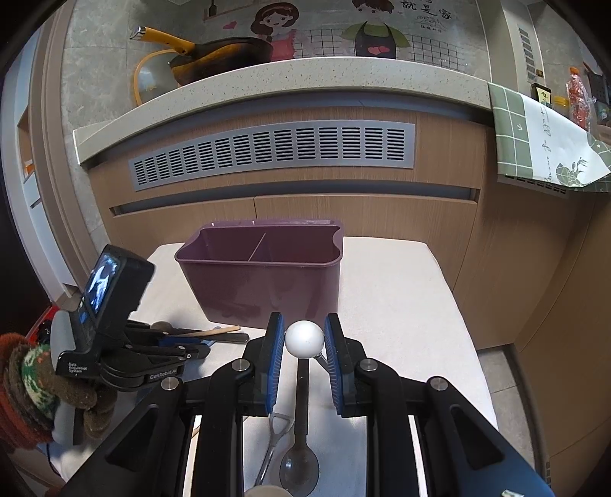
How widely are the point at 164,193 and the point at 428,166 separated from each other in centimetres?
53.2

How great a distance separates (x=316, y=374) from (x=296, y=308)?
0.074 metres

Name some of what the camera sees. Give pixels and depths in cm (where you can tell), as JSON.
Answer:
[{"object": "green-checked cloth", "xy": [535, 141]}, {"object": "grey stone wall", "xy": [99, 57]}, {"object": "long grey slotted vent", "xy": [275, 152], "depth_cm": 37.2}, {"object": "pale speckled stone counter", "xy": [290, 80], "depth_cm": 28.0}, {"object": "cream-topped desk", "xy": [389, 290], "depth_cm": 32.1}]

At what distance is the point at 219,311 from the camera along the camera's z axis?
0.277 metres

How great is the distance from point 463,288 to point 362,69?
1.668 feet

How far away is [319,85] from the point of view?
281 millimetres

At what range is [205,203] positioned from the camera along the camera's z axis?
44.4 centimetres

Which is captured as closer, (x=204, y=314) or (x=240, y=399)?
(x=240, y=399)

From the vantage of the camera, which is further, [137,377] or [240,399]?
[137,377]

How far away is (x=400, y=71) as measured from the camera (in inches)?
9.74

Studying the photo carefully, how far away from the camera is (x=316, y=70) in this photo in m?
0.268

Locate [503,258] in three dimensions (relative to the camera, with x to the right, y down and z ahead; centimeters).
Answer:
(47.5, -0.2, 40.9)

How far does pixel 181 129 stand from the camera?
1.171 feet

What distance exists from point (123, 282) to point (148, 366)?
2.75 inches

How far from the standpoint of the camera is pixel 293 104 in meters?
0.323

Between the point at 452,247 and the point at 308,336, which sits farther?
the point at 452,247

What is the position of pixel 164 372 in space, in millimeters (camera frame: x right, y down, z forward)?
(-117, 94, 155)

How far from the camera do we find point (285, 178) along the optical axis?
39.6 centimetres
